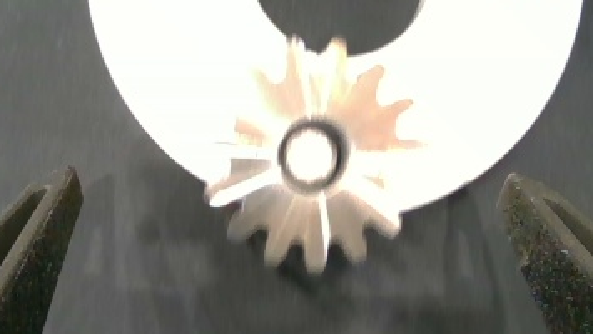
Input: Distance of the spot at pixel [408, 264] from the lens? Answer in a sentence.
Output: I'd estimate 16.7 centimetres.
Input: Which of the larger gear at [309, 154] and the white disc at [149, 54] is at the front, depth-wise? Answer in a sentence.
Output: That would be the larger gear.
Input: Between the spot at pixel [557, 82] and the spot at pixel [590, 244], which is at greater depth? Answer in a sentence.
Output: That's the spot at pixel [557, 82].
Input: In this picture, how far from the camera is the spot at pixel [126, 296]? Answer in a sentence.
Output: The spot at pixel [126, 296] sits about 15.5 centimetres away.
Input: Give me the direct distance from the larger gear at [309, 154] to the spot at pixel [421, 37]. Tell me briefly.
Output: About 6.9 centimetres, straight-line.
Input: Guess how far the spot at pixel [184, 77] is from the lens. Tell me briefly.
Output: About 14.9 centimetres.
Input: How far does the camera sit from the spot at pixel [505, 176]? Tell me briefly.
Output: 17.1 centimetres, roughly.
